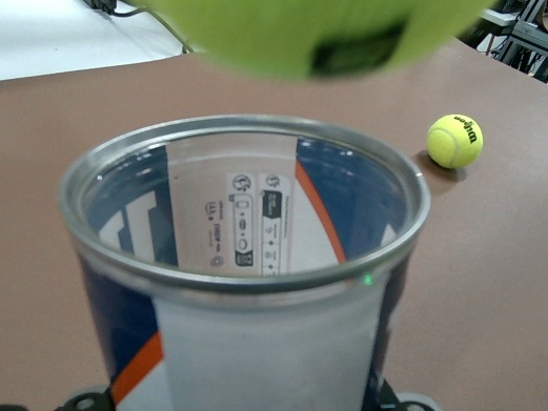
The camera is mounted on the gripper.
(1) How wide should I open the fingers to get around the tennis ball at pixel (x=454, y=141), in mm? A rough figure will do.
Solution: 65 millimetres
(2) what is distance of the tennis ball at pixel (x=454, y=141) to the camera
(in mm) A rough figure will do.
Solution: 489 millimetres
